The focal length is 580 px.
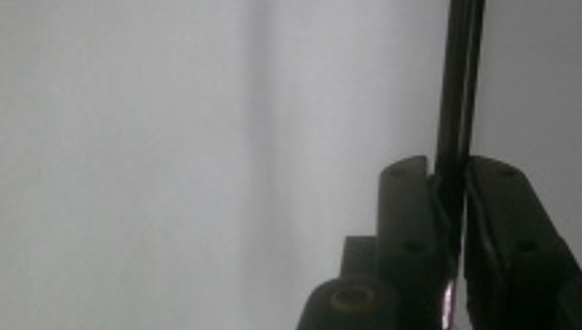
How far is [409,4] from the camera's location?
0.158 metres

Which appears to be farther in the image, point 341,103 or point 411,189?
point 341,103

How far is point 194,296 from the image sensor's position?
6.47 inches

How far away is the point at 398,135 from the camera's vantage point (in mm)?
160

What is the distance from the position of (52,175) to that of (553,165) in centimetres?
13.7

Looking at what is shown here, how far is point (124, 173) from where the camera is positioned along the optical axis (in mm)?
164

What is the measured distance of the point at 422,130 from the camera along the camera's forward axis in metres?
0.159

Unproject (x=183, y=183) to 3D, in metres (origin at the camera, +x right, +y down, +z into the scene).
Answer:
(-0.028, 0.005, 0.163)

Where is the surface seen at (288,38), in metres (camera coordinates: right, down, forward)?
(0.000, -0.034, 0.161)

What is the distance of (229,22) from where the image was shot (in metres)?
0.161

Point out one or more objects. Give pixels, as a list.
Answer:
- rod (465, 20)

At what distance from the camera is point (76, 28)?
0.536 ft

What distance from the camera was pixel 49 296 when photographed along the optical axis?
0.545ft

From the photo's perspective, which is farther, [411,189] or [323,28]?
[323,28]

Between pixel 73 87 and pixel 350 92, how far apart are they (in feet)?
0.237

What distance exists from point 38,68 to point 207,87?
4.3cm

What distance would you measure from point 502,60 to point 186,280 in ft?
0.349
